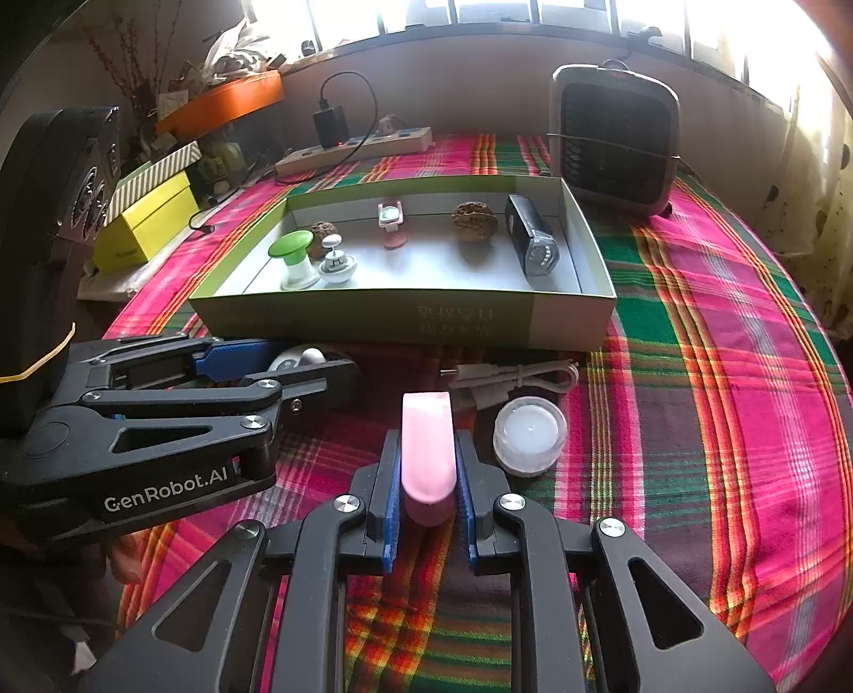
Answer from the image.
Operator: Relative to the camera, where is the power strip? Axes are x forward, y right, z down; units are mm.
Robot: (393, -15, -307)
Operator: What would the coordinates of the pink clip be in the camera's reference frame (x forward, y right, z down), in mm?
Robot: (101, 1, 34)
